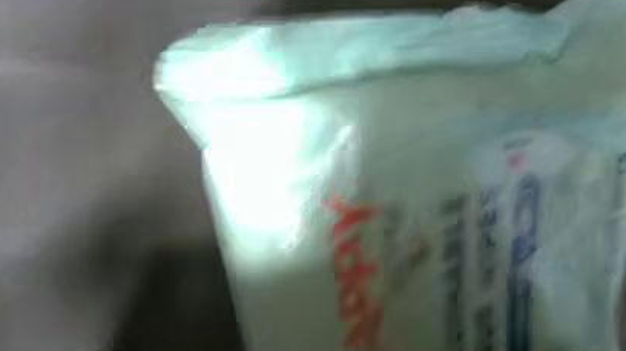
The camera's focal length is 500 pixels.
* **the pale green plastic packet near (427,236) depth:** 7.1 cm.
